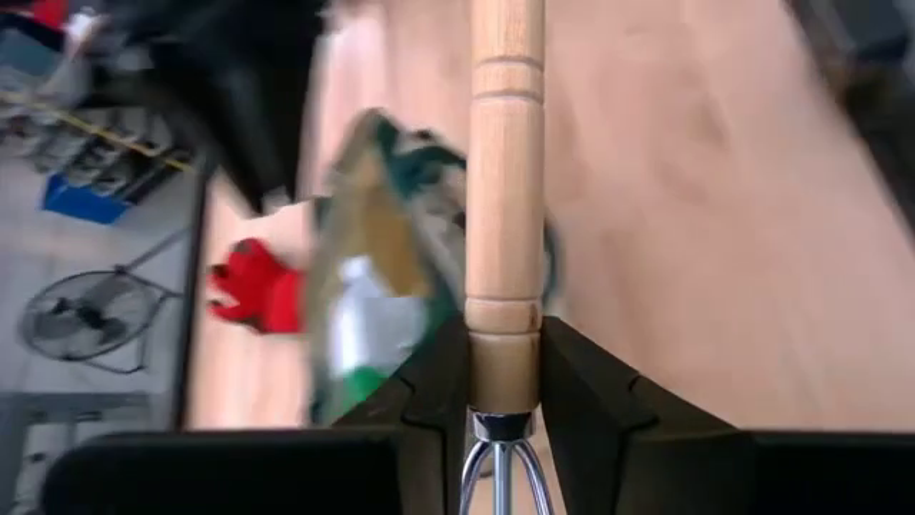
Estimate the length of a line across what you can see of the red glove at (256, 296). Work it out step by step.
Physical size ≈ 10.2 cm
Opposite edges: (256, 239), (256, 329)
Size in pixels = 329 − 239 = 90 px
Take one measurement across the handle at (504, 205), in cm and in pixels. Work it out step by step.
Physical size ≈ 1.7 cm
Opposite edges: (468, 205), (544, 207)
Size in pixels = √((544 − 468)² + (207 − 205)²) = 76 px
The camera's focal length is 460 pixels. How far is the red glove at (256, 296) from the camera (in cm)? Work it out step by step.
Distance = focal length × physical size / size in pixels = 460 × 10.2 / 90 = 52.1 cm
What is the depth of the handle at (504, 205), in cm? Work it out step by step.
Distance = focal length × physical size / size in pixels = 460 × 1.7 / 76 = 10.3 cm
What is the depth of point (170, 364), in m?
2.426
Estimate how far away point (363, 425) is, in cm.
6.1
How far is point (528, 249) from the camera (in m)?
0.100
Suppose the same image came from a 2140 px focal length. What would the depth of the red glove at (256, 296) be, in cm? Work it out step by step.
Distance = focal length × physical size / size in pixels = 2140 × 10.2 / 90 = 242.5 cm
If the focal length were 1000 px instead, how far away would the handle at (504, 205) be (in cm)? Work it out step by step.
Distance = focal length × physical size / size in pixels = 1000 × 1.7 / 76 = 22.4 cm
